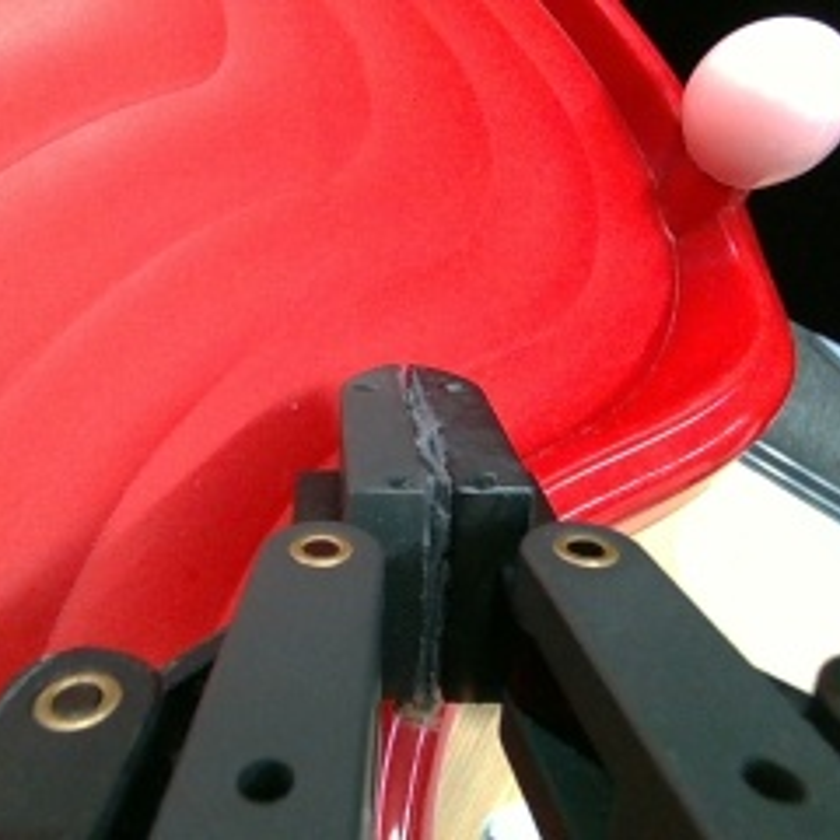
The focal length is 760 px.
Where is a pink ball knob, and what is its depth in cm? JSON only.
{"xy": [771, 99], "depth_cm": 14.4}
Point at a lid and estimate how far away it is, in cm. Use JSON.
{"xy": [22, 351], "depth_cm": 9.1}
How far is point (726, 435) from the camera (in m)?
0.132
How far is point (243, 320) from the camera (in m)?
0.109
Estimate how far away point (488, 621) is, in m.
0.082
